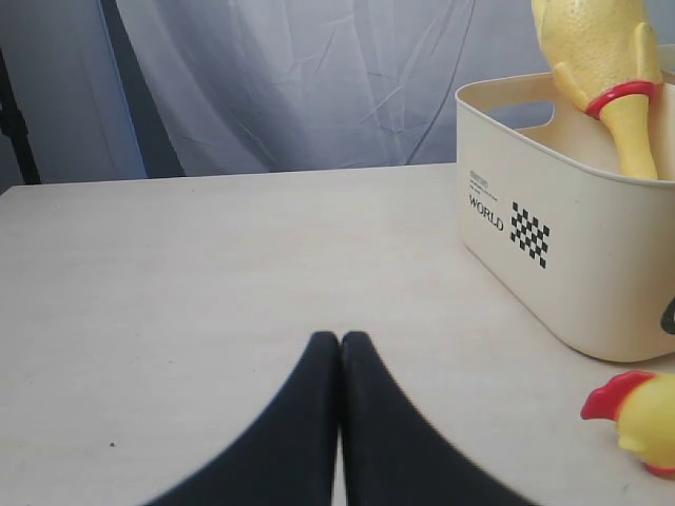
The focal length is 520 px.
The spot at (432, 395) appears at a camera distance of 0.356 m.
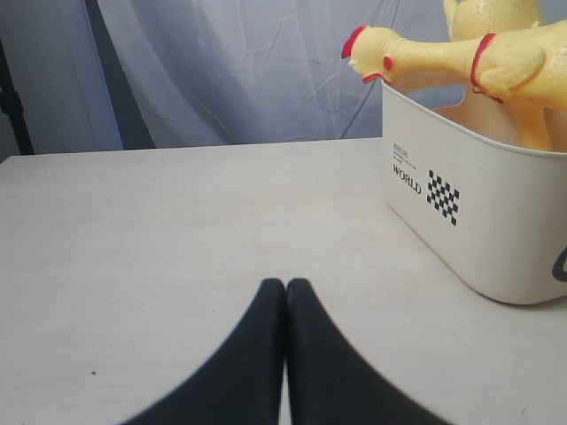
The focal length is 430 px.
The spot at (273, 50) appears at a camera distance of 0.808 m.
